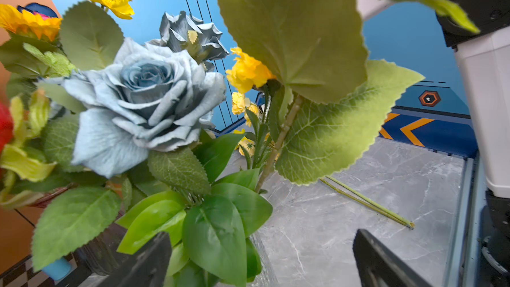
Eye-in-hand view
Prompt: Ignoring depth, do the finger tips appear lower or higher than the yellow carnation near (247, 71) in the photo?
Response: lower

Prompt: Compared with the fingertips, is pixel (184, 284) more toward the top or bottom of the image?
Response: bottom

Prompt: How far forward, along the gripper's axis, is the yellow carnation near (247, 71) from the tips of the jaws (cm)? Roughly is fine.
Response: 7

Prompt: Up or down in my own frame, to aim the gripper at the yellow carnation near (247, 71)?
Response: up

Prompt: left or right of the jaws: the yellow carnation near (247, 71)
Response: left

